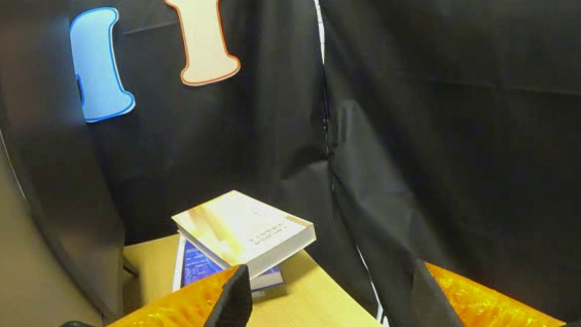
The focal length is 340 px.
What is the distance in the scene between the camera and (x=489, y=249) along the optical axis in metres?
0.56

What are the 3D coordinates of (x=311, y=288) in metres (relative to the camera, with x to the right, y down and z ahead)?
(0.032, 0.259, 0.556)

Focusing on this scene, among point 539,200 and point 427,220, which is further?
point 427,220

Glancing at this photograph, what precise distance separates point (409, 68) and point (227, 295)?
619 mm

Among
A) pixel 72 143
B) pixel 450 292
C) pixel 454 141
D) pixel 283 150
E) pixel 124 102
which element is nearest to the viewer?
pixel 450 292

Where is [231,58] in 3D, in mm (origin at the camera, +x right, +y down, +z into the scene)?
(-161, -312, 813)

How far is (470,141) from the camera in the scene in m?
0.53

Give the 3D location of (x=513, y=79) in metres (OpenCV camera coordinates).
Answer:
(0.345, -0.142, 0.404)

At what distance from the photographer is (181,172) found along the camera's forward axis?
818mm

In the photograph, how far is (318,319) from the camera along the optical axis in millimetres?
482

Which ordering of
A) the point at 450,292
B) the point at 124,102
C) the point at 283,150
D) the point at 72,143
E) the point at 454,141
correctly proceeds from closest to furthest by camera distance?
1. the point at 450,292
2. the point at 72,143
3. the point at 454,141
4. the point at 124,102
5. the point at 283,150

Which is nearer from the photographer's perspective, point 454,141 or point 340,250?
point 454,141

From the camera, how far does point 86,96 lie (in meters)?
0.63

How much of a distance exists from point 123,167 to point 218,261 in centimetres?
39.3

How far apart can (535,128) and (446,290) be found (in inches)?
17.64

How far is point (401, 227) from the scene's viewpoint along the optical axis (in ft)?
2.65

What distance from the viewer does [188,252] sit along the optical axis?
59.9cm

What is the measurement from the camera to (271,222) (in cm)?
59.0

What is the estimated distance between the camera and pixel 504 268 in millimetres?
540

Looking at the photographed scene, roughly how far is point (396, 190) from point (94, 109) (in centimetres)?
77.3

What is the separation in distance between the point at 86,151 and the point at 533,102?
742mm

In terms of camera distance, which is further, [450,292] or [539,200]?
[539,200]

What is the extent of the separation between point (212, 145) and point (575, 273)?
35.07 inches
